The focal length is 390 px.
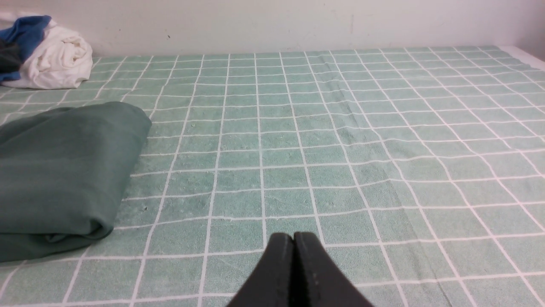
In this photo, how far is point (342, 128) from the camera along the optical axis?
48.9 cm

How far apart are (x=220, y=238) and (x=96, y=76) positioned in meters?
0.456

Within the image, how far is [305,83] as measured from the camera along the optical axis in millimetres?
614

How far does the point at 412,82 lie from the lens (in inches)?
24.12

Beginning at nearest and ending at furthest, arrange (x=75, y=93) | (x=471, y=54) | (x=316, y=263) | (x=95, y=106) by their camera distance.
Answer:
(x=316, y=263) < (x=95, y=106) < (x=75, y=93) < (x=471, y=54)

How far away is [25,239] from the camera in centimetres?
29.8

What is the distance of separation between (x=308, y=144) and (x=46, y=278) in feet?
0.937

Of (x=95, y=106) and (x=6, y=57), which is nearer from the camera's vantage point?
(x=95, y=106)

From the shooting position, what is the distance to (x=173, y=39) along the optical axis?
728 millimetres

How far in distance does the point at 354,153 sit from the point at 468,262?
0.567ft

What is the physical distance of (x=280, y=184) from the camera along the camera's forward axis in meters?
0.390

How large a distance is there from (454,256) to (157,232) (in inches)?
9.70

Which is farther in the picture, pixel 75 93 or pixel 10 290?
pixel 75 93

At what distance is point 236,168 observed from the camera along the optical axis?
0.414 meters

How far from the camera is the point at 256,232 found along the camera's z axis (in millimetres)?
334

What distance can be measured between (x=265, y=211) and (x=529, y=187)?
26.0cm

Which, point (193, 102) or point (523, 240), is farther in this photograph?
point (193, 102)

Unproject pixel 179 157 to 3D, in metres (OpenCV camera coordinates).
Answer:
(-0.114, -0.003, 0.434)

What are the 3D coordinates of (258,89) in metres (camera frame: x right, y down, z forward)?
(-0.034, -0.109, 0.595)

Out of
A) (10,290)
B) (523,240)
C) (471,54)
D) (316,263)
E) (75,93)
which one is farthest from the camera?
(471,54)

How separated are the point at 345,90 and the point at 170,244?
1.222 feet

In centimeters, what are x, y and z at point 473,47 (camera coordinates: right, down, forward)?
(37.9, -22.3, 76.3)

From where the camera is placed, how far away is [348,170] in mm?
409
